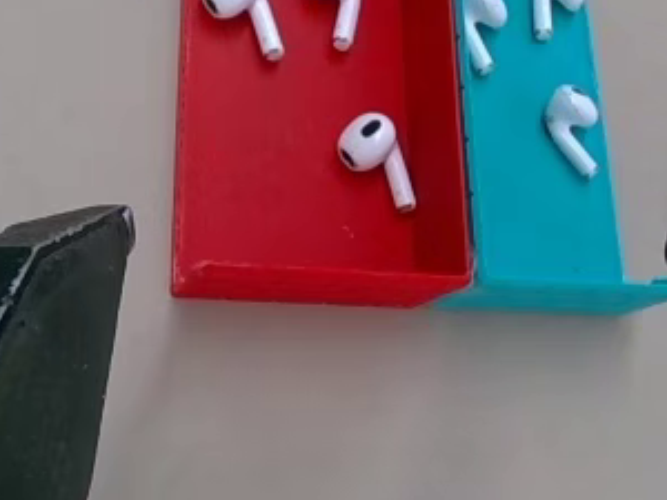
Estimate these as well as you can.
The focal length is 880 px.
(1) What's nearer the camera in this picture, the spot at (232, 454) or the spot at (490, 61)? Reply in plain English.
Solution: In the depth comparison of the spot at (232, 454) and the spot at (490, 61), the closer one is the spot at (232, 454).
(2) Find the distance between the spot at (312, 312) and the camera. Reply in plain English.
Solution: The camera is separated from the spot at (312, 312) by 9.8in.
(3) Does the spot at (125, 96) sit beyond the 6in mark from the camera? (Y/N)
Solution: Y.
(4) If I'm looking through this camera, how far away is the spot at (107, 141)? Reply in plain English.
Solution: The camera sees the spot at (107, 141) at a depth of 9.5in.
